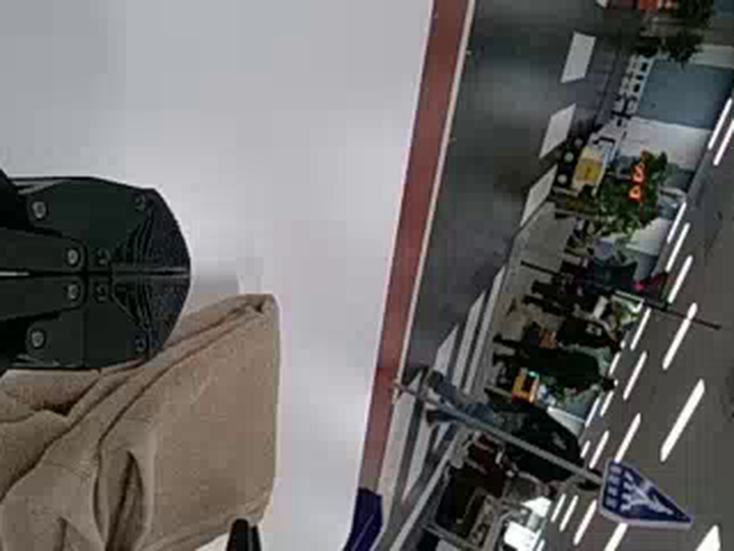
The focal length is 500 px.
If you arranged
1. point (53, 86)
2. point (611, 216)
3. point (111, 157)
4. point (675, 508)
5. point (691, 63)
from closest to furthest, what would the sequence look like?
point (53, 86), point (111, 157), point (675, 508), point (611, 216), point (691, 63)

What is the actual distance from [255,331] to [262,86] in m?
0.16

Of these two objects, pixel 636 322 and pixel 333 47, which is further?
pixel 636 322

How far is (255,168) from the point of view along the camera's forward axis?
0.34m

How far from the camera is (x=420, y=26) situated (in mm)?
496

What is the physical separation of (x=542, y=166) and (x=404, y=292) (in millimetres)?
3980

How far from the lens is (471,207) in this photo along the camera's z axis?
4227mm

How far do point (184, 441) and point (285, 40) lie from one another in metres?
0.27

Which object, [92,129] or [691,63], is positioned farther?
[691,63]

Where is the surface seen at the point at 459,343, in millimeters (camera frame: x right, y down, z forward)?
(1014, 740, 5473)

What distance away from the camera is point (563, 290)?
7.90m

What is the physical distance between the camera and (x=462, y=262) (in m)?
4.54

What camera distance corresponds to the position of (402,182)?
0.58 m

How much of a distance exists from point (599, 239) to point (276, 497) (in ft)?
30.41

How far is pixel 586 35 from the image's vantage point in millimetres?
6261

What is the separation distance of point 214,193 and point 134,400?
13.5 centimetres

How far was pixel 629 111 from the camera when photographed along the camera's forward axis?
34.647 ft

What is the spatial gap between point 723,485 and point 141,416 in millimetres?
5863

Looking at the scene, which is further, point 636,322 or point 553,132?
point 636,322

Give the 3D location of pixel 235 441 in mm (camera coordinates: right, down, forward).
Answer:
(-94, 119, 352)

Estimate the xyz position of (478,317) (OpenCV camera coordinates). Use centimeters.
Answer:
(129.8, 49.5, 584.6)

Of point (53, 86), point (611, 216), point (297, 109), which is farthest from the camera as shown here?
point (611, 216)

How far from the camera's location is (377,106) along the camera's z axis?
0.47 meters
